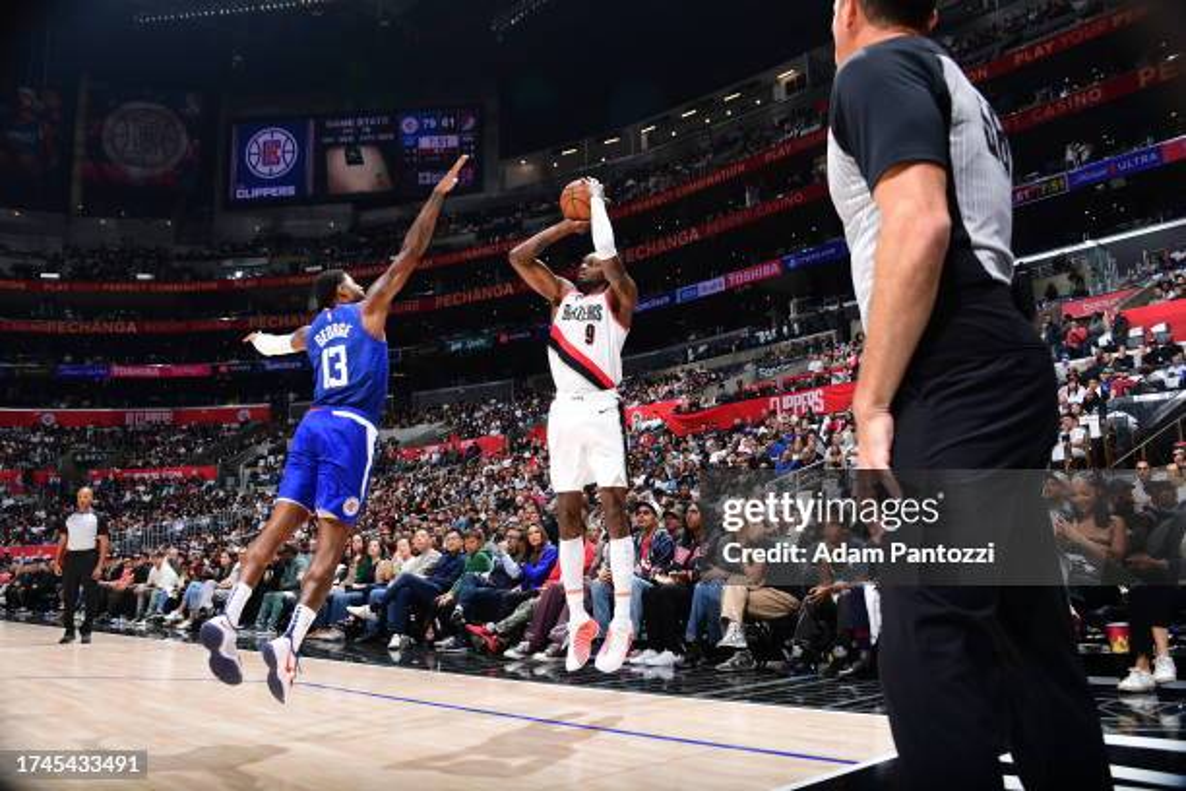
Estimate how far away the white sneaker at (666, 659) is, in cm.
641.8
